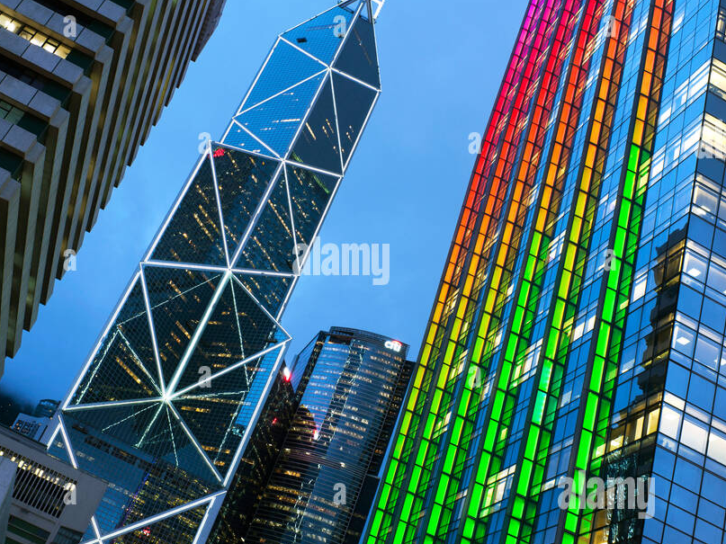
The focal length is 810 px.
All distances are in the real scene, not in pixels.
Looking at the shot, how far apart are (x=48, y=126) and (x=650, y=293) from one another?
39.6 meters

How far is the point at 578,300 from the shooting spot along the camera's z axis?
6284 cm

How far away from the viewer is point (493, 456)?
6385cm

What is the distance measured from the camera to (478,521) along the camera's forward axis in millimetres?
61136

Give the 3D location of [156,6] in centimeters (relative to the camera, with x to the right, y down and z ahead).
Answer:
(-1524, -1949, 6034)

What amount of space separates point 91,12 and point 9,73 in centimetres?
692

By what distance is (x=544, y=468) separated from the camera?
5560 centimetres

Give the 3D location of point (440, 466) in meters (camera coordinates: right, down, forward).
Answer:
(6.85, 17.25, 71.79)

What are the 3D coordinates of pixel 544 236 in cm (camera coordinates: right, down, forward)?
(1666, -317, 7541)

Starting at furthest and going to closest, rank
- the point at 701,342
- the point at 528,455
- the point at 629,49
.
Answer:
1. the point at 629,49
2. the point at 528,455
3. the point at 701,342

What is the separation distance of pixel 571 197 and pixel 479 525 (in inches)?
1144

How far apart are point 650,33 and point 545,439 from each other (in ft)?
119

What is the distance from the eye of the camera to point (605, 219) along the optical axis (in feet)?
209

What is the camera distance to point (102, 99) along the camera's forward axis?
190ft

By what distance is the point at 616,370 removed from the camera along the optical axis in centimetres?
5295

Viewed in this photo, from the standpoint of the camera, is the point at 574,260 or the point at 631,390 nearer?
the point at 631,390

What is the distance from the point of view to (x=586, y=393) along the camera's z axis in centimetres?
5349

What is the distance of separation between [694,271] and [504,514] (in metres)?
20.7

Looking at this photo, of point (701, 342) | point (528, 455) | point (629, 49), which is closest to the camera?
point (701, 342)

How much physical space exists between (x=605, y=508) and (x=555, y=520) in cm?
443

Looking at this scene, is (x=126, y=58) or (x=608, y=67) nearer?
(x=126, y=58)

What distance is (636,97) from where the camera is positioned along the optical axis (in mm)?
67029

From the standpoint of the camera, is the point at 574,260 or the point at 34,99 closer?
the point at 34,99
